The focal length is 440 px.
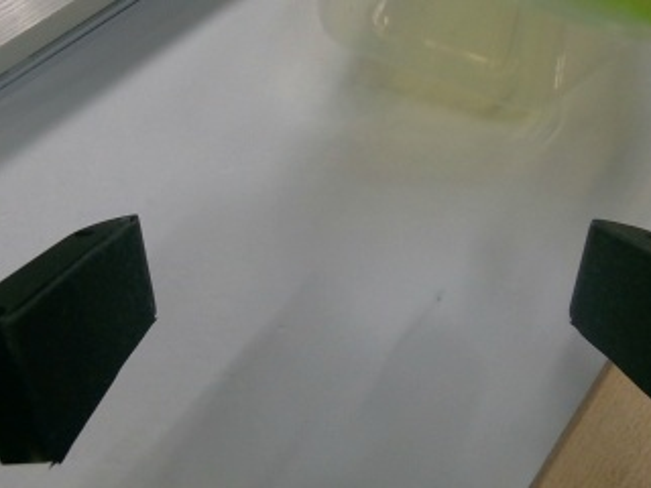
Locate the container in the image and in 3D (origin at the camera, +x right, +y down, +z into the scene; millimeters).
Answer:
[470,62], at (58, -73, 175)

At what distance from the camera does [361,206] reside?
148 millimetres

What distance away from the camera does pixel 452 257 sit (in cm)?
13.5

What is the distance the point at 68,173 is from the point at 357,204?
112mm

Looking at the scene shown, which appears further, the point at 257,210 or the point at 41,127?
the point at 41,127

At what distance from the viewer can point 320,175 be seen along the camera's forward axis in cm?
15.6

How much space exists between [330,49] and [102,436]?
0.163 meters

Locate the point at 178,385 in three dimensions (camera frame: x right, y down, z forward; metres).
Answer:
(-0.042, 0.040, 0.125)

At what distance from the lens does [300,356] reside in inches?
4.93

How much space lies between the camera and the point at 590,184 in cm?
14.3

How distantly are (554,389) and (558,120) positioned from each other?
0.314ft

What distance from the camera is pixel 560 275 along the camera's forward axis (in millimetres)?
129

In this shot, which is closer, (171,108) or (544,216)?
(544,216)

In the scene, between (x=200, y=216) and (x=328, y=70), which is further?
(x=328, y=70)

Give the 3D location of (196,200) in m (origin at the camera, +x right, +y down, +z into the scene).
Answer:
(-0.045, -0.015, 0.156)

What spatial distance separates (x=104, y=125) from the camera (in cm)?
18.0

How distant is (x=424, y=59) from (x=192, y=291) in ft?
0.419

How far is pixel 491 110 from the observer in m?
0.162
